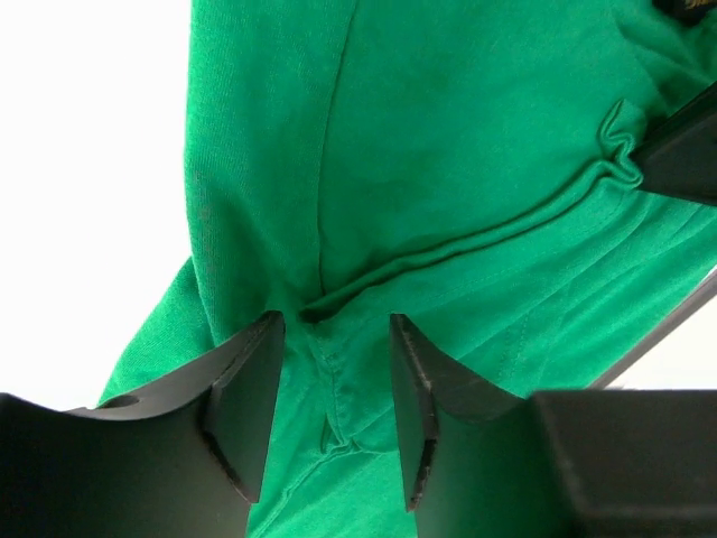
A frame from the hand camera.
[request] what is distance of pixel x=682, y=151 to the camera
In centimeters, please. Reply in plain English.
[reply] The range from the camera to pixel x=682, y=151 is 13.6 cm.
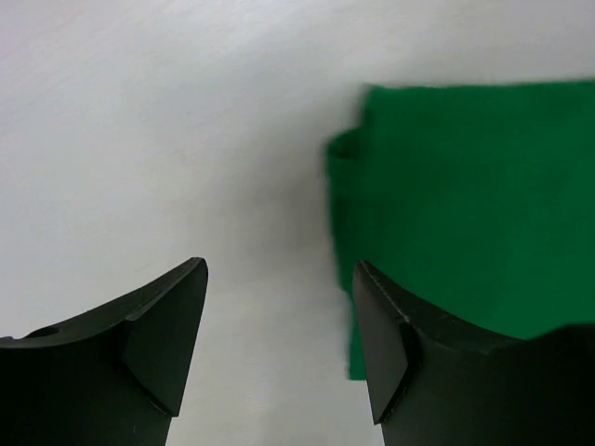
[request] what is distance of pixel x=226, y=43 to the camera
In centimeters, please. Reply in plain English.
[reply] The range from the camera to pixel x=226, y=43 is 21.2 cm.
